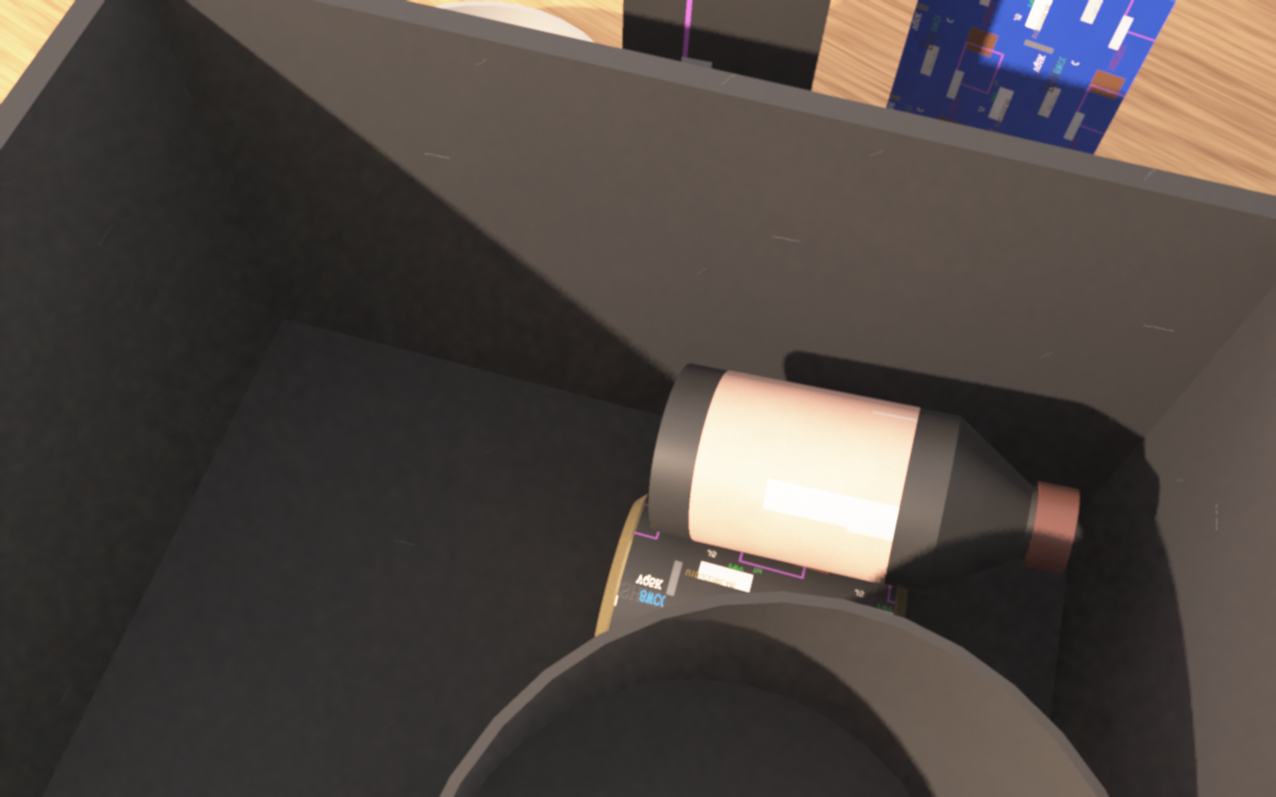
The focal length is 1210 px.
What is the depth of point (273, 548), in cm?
53.1
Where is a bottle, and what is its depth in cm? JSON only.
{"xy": [846, 484], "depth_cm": 40.6}
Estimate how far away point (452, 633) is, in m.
0.514
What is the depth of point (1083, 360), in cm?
44.3
